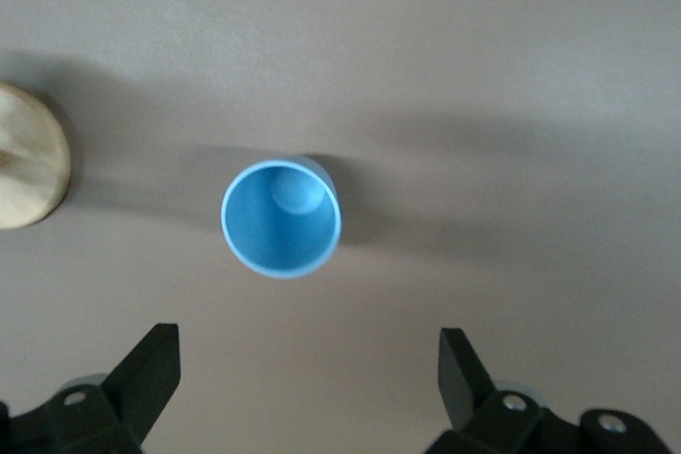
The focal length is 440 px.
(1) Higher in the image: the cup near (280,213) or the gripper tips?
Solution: the cup near (280,213)
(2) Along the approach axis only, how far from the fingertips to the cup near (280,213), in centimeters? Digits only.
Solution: 21.8
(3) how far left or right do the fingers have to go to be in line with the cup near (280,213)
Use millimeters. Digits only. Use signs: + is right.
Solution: -40
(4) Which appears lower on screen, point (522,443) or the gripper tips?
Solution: point (522,443)
